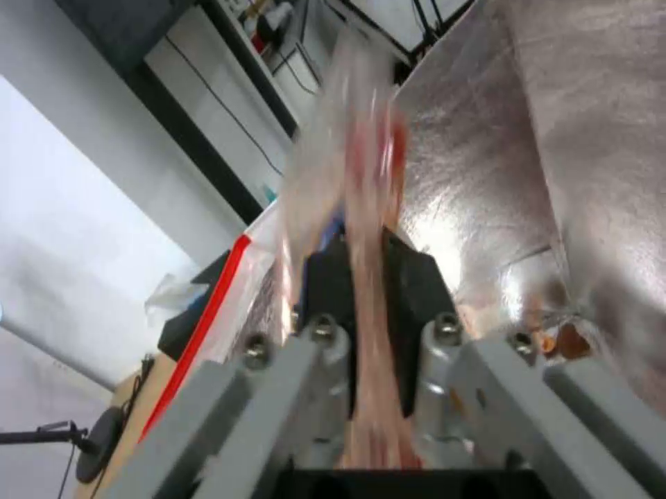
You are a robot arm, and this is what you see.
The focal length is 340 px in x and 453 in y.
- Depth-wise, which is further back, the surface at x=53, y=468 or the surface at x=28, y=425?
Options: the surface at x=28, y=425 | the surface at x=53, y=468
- the surface at x=53, y=468
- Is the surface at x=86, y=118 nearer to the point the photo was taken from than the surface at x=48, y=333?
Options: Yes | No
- Yes
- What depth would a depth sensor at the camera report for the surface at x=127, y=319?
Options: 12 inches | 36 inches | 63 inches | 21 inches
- 36 inches
